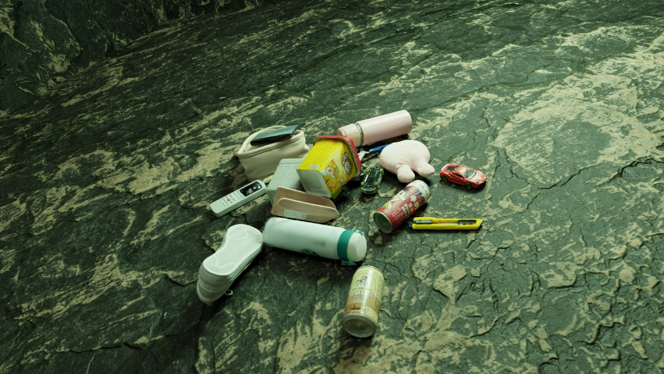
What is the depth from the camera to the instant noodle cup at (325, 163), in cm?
110.1
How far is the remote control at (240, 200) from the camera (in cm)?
122.8
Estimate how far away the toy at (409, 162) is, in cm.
114.5
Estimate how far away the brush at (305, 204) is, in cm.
105.0
